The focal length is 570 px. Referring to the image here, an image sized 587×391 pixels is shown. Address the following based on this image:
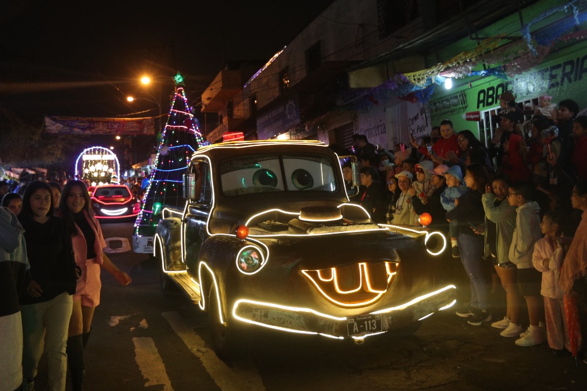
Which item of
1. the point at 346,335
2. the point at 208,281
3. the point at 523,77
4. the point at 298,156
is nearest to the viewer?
the point at 346,335

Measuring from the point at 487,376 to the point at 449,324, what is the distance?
1810 millimetres

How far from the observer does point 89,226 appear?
17.0ft

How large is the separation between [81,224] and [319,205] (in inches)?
104

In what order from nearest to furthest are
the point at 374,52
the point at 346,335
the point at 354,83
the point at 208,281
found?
1. the point at 346,335
2. the point at 208,281
3. the point at 354,83
4. the point at 374,52

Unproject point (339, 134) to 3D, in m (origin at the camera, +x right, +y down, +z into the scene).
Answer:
(1.68, -2.26, 20.73)

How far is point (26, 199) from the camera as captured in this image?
465 centimetres

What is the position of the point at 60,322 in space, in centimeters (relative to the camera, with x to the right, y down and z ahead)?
(-192, 105, 461)

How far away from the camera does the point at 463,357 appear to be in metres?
5.92

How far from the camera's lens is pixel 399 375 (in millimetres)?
5421

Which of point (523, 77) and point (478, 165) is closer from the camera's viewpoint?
point (478, 165)

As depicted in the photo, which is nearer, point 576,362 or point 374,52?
point 576,362

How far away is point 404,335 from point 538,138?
13.1ft

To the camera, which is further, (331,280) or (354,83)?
(354,83)

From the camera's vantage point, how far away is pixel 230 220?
663 cm

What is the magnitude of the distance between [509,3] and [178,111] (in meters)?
9.63

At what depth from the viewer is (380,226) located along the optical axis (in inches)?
247

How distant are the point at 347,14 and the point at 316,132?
15.5ft

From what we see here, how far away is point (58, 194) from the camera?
6291 millimetres

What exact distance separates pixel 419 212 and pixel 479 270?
169 centimetres

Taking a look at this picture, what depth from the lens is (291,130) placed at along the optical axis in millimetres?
22342

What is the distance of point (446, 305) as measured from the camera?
5729 millimetres

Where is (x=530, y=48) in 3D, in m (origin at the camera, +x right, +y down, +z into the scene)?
(3.94, -2.46, 9.57)
